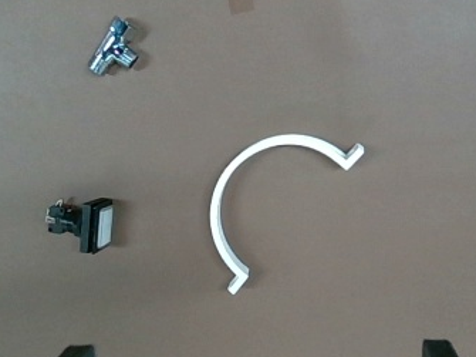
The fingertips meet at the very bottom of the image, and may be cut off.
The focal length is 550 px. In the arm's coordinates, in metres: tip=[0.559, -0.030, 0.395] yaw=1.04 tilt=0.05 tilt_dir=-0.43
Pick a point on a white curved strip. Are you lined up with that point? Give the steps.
White curved strip: pixel (347, 160)
Where the gripper would land: (285, 153)
Gap right in the picture ≈ 0.061 m
Gap up in the picture ≈ -0.006 m
Picture right, in the arm's axes = (cos(yaw), sin(yaw)) = (cos(1.04), sin(1.04)) = (0.506, 0.862)
Picture up, in the arm's axes = (-sin(yaw), cos(yaw)) = (-0.862, 0.506)
Move = gap right * picture right + gap up * picture up = 0.061 * (0.506, 0.862) + (-0.006) * (-0.862, 0.506) = (0.036, 0.050) m
Target = tip + move = (0.559, -0.030) + (0.036, 0.050) = (0.595, 0.020) m
Length of the move = sqrt(0.036^2 + 0.050^2) = 0.062 m
Lined up (within 0.02 m)? 0.062 >= 0.02, so no
